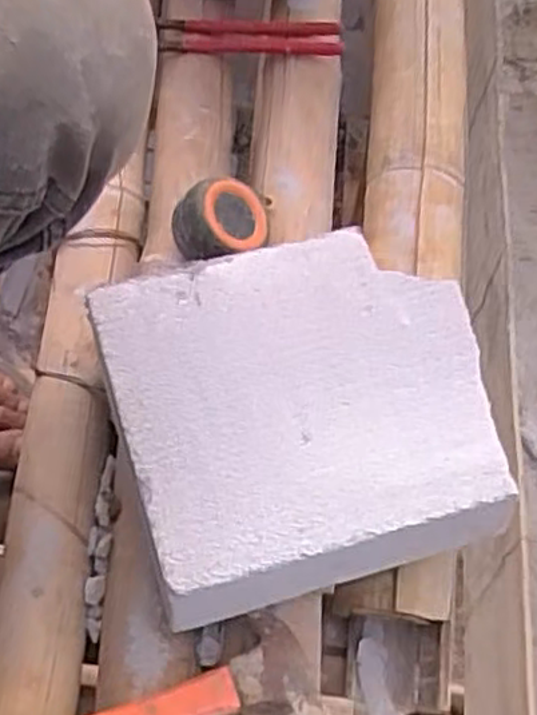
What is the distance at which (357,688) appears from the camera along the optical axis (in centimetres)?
58.5

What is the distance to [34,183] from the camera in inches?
11.27

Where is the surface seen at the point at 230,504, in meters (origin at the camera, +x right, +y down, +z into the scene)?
(-0.021, 0.078, 0.465)

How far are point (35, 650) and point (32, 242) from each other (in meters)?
0.284

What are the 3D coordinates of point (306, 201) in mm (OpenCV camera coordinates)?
(29, -121, 659)

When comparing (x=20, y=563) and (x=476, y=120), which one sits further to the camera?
(x=476, y=120)

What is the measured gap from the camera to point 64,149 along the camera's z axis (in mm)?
290

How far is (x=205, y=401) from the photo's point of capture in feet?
1.631

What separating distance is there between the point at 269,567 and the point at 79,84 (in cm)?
27.0

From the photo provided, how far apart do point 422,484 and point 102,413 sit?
0.230m

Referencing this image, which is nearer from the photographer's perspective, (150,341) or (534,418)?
(150,341)

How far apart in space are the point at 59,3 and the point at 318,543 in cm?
29.9

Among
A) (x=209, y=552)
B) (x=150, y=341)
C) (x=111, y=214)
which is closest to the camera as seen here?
(x=209, y=552)

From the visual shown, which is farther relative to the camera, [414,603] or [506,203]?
[506,203]

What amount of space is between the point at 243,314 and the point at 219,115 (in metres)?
0.233

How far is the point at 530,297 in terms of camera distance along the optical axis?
1370 millimetres

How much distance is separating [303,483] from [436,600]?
140mm

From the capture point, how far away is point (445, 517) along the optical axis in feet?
1.559

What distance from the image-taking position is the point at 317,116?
0.689 meters

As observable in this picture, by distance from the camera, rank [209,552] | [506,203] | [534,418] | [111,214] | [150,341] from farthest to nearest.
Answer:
[506,203], [534,418], [111,214], [150,341], [209,552]

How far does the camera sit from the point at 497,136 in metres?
1.514

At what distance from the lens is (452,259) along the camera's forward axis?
2.150 feet

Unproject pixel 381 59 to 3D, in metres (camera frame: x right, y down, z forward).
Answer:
(0.095, -0.254, 0.728)
